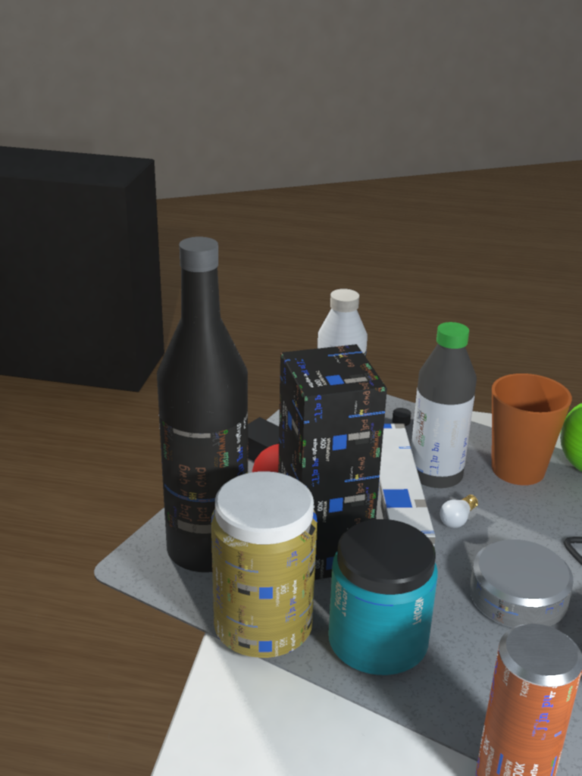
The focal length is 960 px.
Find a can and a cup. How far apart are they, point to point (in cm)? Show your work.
Can: pixel (520, 583), depth: about 81.3 cm
Cup: pixel (525, 430), depth: about 94.9 cm
Offset across the image: about 12.9 cm
Depth offset = 94.9 - 81.3 = 13.6 cm
Straight-line distance = sqrt(offset across the image^2 + depth offset^2) = sqrt(12.9^2 + 13.6^2) = 18.7 cm
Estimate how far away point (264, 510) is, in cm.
73.1
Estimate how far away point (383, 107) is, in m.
3.635
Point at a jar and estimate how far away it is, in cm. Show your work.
Location: (382, 596)
Edge pixels: (372, 674), (391, 519)
Apparent span = sqrt((391 - 372)^2 + (674 - 519)^2) = 156 px
True span: about 12.2 cm
Depth = focal length * true span / apparent span = 960 * 12.2 / 156 = 75.1 cm
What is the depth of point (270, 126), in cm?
352.6
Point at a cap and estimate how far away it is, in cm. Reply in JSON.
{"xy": [402, 416], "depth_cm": 107.9}
